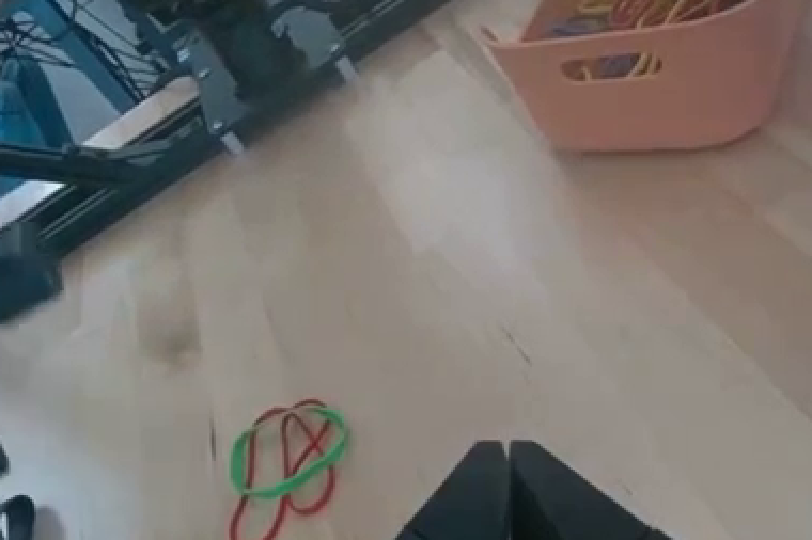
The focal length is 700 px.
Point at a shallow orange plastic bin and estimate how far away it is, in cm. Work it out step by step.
Position in the image: (686, 107)
Edges: (501, 67), (785, 67)
Size in the image = 785 - 501 = 284 px
Actual size ≈ 12.9 cm
Distance = focal length × actual size / size in the image = 700 × 12.9 / 284 = 31.8 cm
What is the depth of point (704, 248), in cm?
31.2
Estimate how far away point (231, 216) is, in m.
0.50
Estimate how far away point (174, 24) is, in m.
0.52
